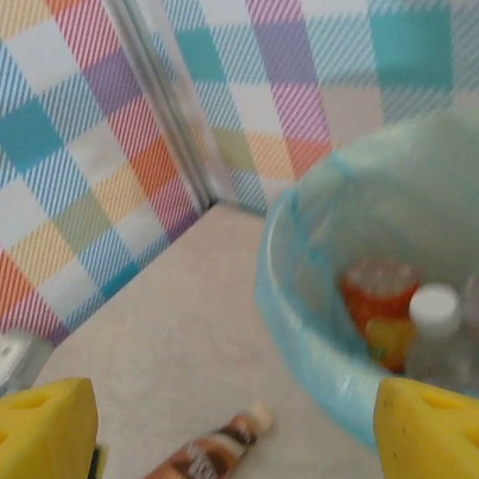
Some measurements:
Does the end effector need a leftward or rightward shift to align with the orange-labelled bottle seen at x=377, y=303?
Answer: Right
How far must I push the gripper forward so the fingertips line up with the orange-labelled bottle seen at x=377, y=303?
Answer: 9.5 inches
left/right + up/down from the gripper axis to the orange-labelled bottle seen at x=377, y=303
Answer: 4.6 inches to the right, 5.8 inches down
